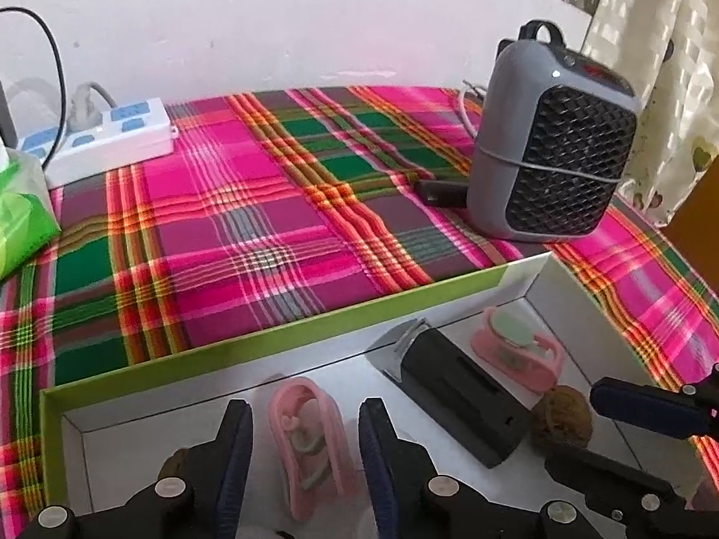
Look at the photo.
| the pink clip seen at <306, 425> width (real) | 2.3cm |
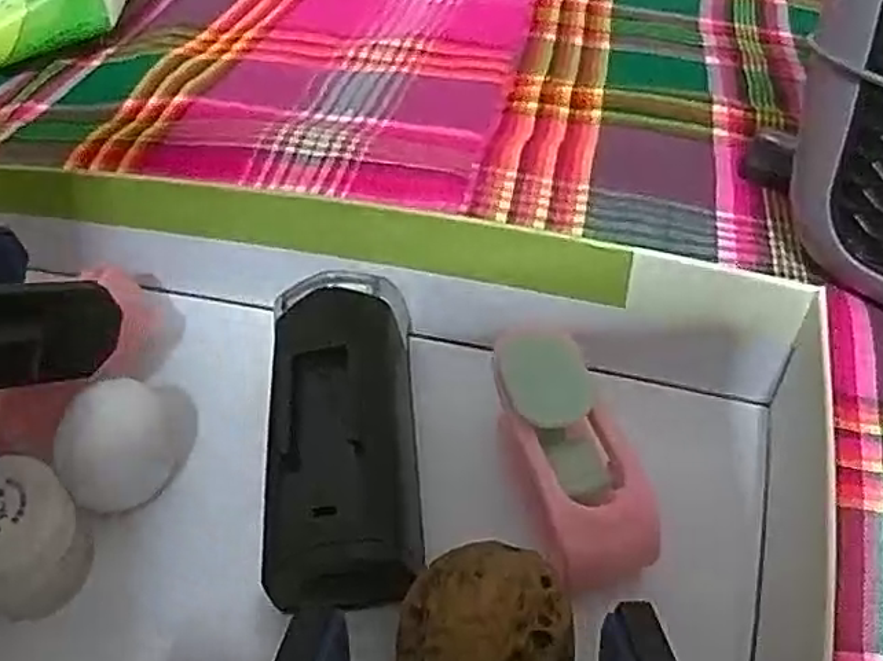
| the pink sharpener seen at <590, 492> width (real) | 1.9cm |
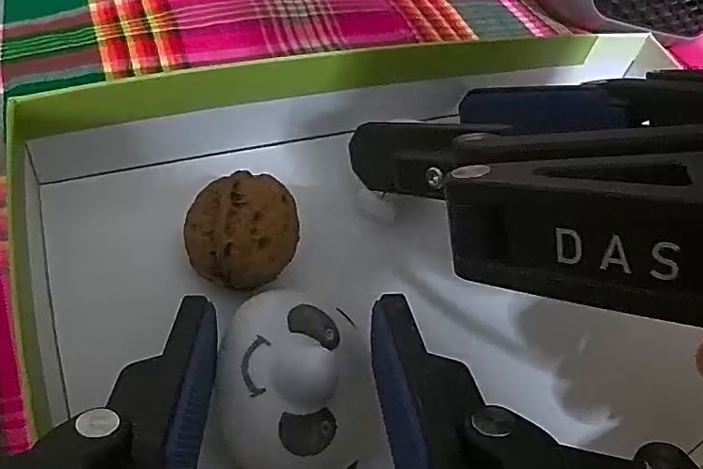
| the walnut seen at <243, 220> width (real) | 2.8cm |
